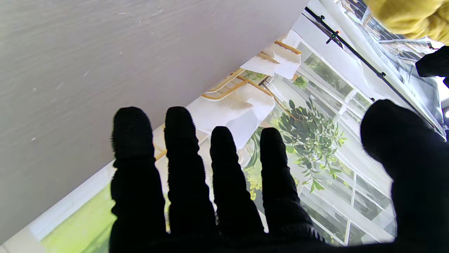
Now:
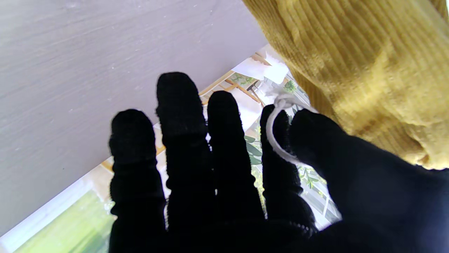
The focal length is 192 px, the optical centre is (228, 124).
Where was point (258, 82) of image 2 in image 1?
[269, 78]
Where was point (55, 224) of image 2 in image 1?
[81, 212]
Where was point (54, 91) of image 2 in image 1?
[89, 38]
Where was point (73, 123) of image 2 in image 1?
[101, 87]
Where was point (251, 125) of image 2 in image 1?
[266, 117]
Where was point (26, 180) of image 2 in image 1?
[58, 151]
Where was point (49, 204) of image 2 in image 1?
[75, 193]
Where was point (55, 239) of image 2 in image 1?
[81, 227]
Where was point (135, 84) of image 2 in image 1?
[156, 55]
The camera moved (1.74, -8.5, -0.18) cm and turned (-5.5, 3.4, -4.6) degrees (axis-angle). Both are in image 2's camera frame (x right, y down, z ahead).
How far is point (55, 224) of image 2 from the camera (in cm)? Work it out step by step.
Match in image 1: (81, 212)
Lens distortion: small
Without the rotation = (81, 212) rotated by (5.5, -3.4, 4.6) degrees = (62, 182)
Shift in y = 182 − 224 = -42 px
Pixels from centre = 182 − 124 = 58 px
Depth = (focal length × move down − pixels from centre × move ahead) ÷ shift = (192 × (-8.5) − 58 × (-0.18)) ÷ (-42) = (-1632 − (-10.44)) ÷ (-42) = -1621.56 ÷ (-42) = 38.6 cm
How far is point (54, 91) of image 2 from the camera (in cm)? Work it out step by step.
Match in image 1: (89, 38)
Lens distortion: small
Without the rotation = (89, 38) rotated by (5.5, -3.4, 4.6) degrees = (72, -3)
Shift in y = -3 − 91 = -94 px
Pixels from centre = -3 − 124 = -127 px
Depth = (focal length × move down − pixels from centre × move ahead) ÷ shift = (192 × (-8.5) − (-127) × (-0.18)) ÷ (-94) = (-1632 − 22.86) ÷ (-94) = -1654.86 ÷ (-94) = 17.6 cm
